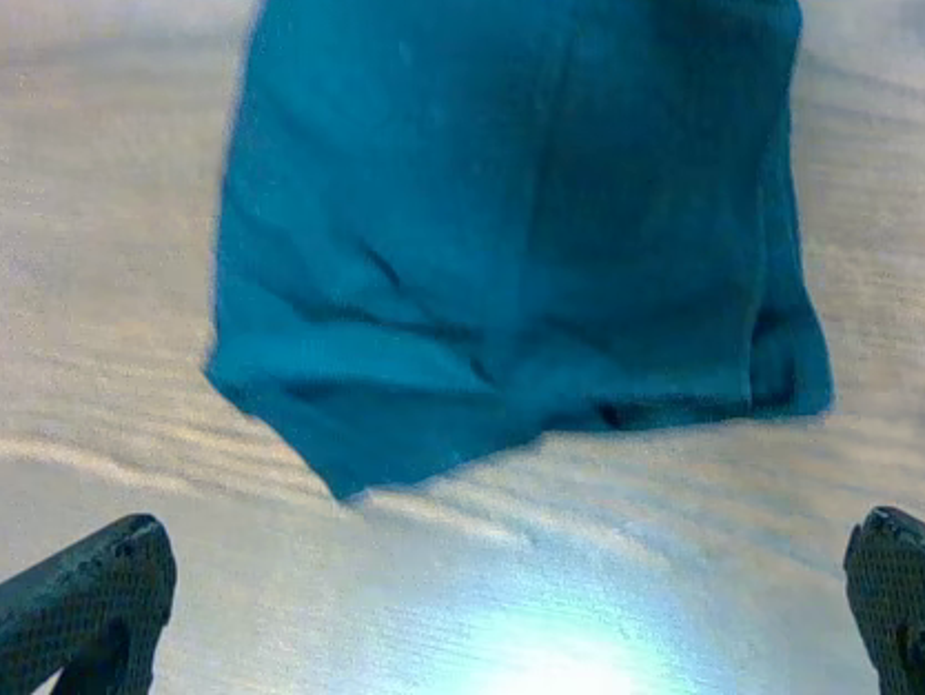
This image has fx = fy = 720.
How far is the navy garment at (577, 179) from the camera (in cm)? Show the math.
Physical size ~ 24.5 cm
Edge pixels: (222, 204), (788, 165)
Apparent size = sqrt((788 - 222)**2 + (204 - 165)**2) = 567 px
Depth = focal length * physical size / apparent size = 720 * 24.5 / 567 = 31.1 cm
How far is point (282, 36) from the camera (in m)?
0.315
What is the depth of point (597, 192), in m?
0.303
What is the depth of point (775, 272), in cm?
29.3
